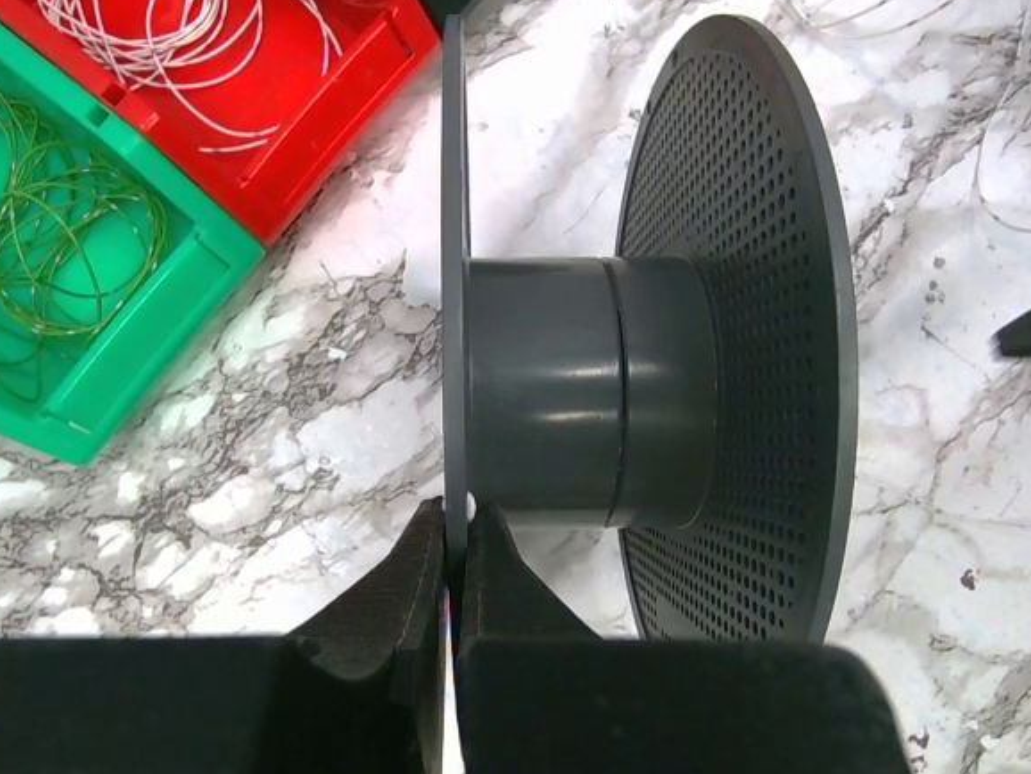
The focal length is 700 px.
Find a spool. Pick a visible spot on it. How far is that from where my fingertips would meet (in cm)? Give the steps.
Where the fingertips would meet: at (462, 516), depth ≈ 14.9 cm
Spool: at (657, 393), depth ≈ 16.8 cm
Ahead = object depth − fingertip depth = 16.8 − 14.9 = 1.9 cm
Right of the fingertips ≈ 4.6 cm
Down from the fingertips ≈ -2.7 cm
Straight-line distance = √(ahead² + right² + down²) = √(1.9² + 4.6² + (-2.7)²) = 5.7 cm
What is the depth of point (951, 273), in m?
0.343
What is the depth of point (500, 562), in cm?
10.6
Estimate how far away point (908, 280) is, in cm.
34.2
